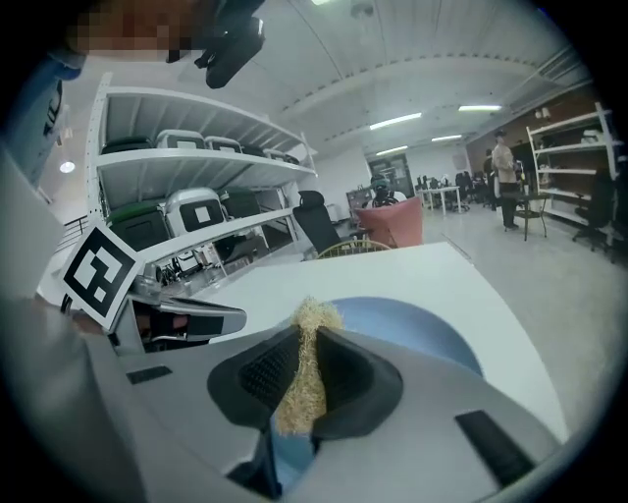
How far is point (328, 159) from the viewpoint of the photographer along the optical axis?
4543 millimetres

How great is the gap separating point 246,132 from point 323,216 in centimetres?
106.8

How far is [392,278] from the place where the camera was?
0.972ft

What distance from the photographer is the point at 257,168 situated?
1041 mm

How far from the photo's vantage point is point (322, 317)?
0.373 ft

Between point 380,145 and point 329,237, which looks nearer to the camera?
point 329,237

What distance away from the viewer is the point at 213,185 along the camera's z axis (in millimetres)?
1063

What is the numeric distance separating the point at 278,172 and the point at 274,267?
1.10 metres

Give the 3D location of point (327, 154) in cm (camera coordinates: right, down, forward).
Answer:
(57.7, -336.1, 441.6)

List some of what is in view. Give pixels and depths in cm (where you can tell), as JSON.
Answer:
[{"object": "sponge", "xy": [306, 369], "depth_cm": 10.0}, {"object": "plate", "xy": [413, 330]}]

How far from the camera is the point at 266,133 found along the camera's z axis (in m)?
1.18

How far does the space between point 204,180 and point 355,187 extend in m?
4.73

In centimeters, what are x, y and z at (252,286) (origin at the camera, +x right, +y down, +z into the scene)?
(-20.9, 11.4, 51.8)

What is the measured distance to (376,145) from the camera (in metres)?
4.23

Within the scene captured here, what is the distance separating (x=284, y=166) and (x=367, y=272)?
3.981 ft

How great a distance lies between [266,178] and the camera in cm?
139.4

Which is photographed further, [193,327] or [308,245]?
[308,245]

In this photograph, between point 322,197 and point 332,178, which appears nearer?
point 322,197
